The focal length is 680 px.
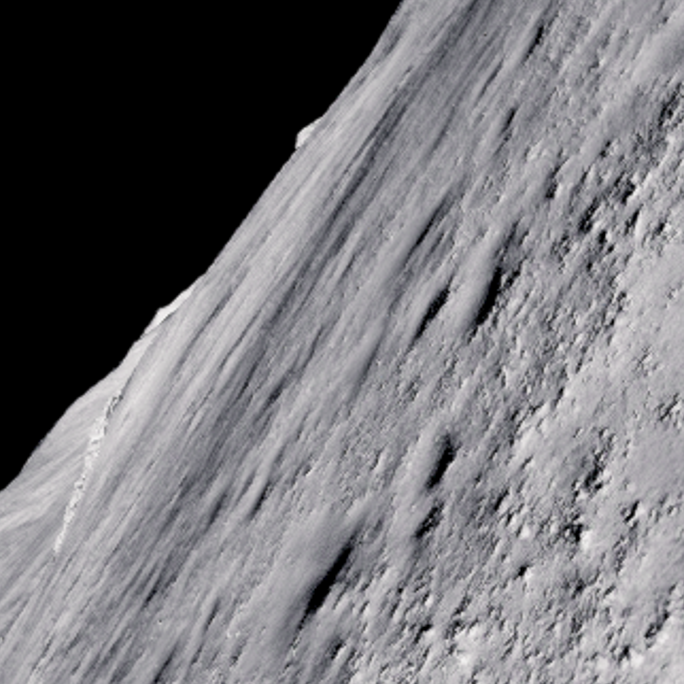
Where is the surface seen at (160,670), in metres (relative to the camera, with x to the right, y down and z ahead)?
(-2.06, 3.80, 7.79)

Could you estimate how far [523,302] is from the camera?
4.30 m

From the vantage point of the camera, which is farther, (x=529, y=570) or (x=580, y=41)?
(x=580, y=41)

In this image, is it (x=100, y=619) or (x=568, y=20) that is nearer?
(x=568, y=20)

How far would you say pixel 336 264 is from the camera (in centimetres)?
1162

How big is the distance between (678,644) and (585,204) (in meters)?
2.97

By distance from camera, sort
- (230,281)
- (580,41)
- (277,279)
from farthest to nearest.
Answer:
(230,281) → (277,279) → (580,41)

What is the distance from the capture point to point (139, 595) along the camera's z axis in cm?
1170

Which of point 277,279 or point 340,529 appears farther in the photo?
point 277,279

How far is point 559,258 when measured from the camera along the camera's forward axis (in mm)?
4170

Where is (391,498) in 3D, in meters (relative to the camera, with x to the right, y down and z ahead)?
(0.35, 1.07, 4.54)

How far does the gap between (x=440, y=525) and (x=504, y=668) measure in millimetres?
1154

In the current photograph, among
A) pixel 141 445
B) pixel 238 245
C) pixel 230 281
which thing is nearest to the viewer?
pixel 141 445

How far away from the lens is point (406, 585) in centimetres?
370

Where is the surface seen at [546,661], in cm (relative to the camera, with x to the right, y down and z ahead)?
(79, 124, 241)

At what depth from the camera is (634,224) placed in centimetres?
357

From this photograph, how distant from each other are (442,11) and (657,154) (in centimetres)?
2333

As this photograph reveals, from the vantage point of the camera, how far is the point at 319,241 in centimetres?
1560

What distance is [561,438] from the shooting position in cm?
311

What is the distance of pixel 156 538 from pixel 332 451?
821 cm

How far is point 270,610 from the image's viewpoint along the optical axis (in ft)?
18.3

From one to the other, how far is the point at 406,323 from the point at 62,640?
16.6m

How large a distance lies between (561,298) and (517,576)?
5.63 ft
